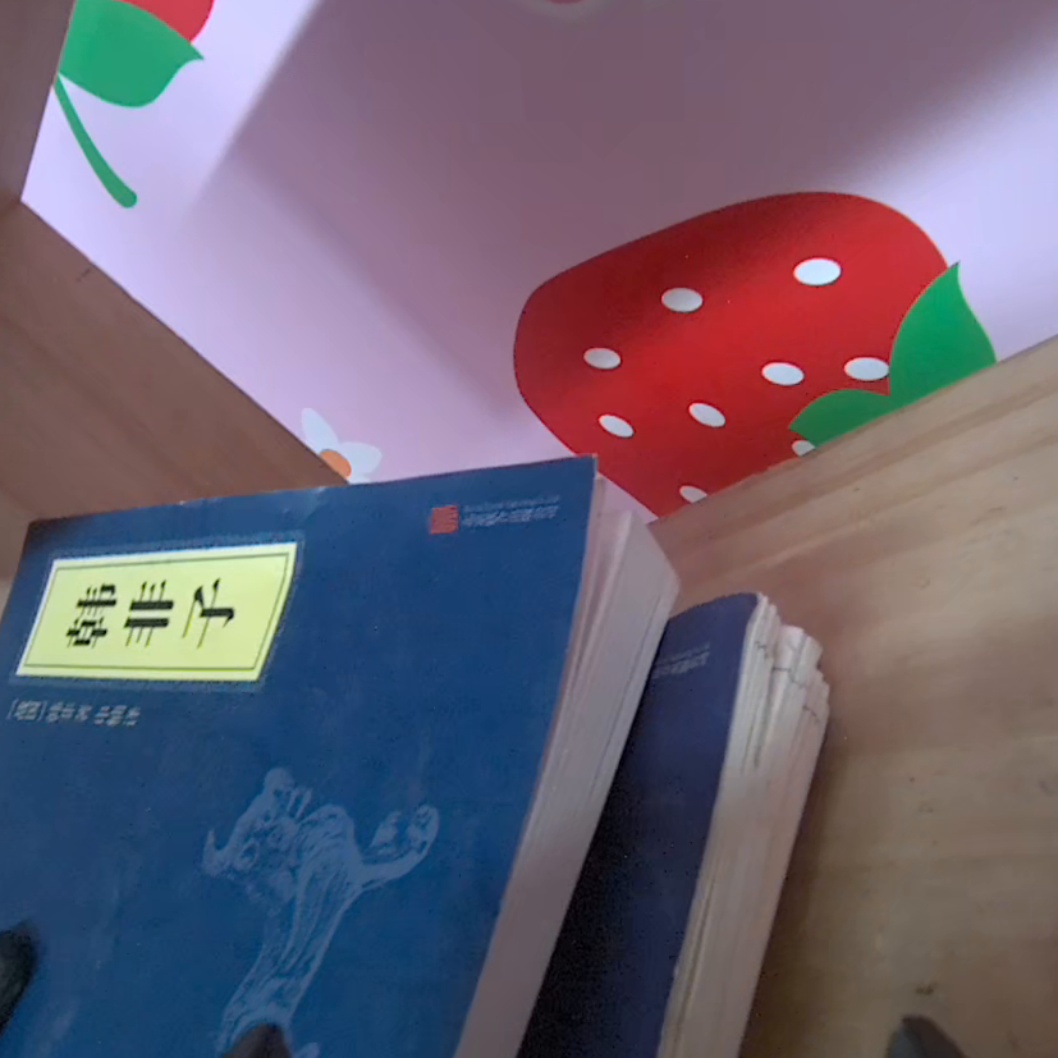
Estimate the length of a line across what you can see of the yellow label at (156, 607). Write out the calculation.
True size ≈ 3.0 cm
Edges: (156, 553), (156, 679)
Size in the image = 679 - 553 = 126 px
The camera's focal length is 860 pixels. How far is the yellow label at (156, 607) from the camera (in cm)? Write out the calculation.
Depth = focal length * true size / size in the image = 860 * 3.0 / 126 = 20.5 cm
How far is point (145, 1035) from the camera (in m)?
0.151
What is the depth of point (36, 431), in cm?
25.6
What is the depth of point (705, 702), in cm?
15.0
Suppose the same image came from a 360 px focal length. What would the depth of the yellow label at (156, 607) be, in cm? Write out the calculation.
Depth = focal length * true size / size in the image = 360 * 3.0 / 126 = 8.6 cm
